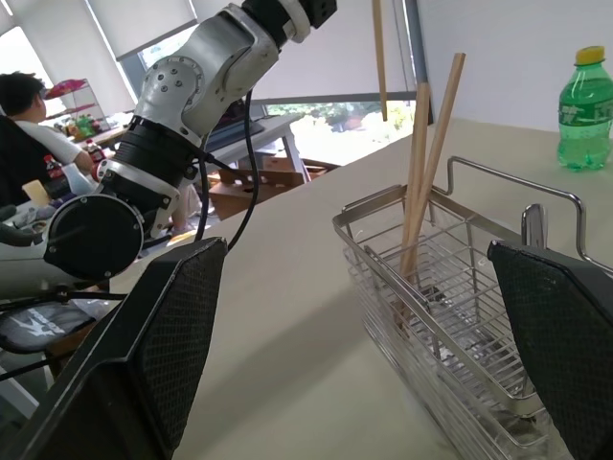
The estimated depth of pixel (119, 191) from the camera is 0.29 meters.
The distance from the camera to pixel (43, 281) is 0.28 meters.
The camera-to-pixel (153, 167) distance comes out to 0.29 meters.
